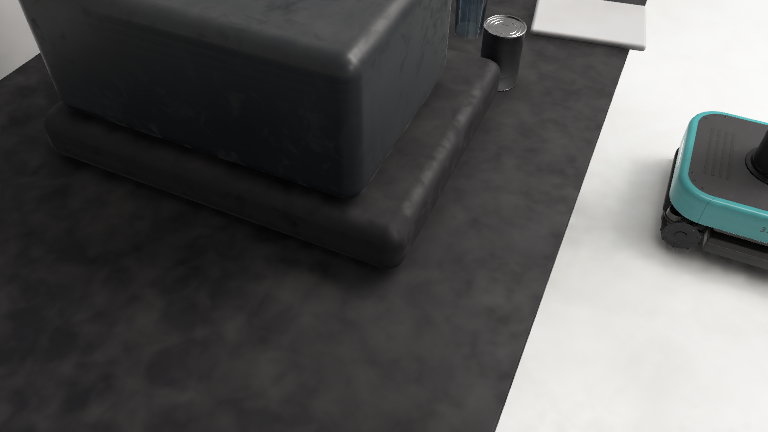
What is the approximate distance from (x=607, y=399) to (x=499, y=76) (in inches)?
41.46

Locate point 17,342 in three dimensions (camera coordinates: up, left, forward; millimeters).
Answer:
(-155, 449, 810)

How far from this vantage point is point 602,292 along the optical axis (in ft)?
6.571

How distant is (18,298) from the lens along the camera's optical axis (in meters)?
0.856

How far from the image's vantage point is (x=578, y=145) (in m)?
1.073

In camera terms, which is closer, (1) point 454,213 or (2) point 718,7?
(1) point 454,213

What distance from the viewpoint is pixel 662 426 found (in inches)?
67.25

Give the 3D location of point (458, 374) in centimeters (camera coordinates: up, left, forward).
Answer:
(-18.8, -8.8, 78.5)

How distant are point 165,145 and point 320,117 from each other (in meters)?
0.296

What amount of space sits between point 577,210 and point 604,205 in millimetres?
100

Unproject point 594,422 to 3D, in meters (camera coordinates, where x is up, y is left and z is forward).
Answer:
(-0.535, -0.545, 1.714)

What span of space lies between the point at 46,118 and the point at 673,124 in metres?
2.269

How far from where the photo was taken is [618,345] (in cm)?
187.5

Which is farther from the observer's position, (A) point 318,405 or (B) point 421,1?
(B) point 421,1

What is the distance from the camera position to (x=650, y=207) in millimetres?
2252

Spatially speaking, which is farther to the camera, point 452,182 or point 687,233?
point 687,233

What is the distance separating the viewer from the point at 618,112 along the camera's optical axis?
2611 mm

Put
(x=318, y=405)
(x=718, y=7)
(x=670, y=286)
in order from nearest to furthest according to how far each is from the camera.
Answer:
1. (x=318, y=405)
2. (x=670, y=286)
3. (x=718, y=7)

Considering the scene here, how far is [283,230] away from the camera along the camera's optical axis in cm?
91.3

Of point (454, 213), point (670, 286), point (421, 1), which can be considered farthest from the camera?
point (670, 286)

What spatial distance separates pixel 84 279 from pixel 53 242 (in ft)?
0.296

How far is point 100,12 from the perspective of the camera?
80.7 centimetres

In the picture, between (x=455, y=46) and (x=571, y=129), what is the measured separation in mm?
304
